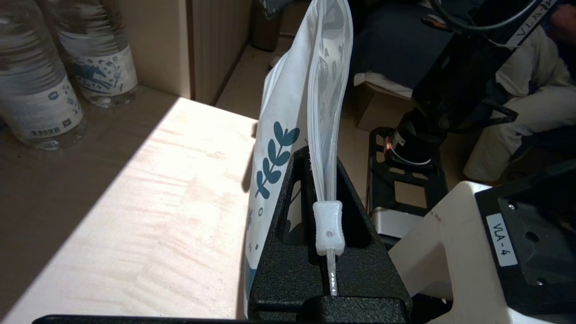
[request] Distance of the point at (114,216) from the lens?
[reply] Roughly 30.1 centimetres.
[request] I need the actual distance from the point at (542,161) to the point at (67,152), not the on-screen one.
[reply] Roughly 208.6 centimetres.
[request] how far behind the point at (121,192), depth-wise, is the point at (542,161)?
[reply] Roughly 128.0 centimetres.
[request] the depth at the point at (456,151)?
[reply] Roughly 175.4 centimetres.
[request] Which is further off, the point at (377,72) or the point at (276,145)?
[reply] The point at (377,72).
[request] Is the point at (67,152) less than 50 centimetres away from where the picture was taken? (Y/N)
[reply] Y.
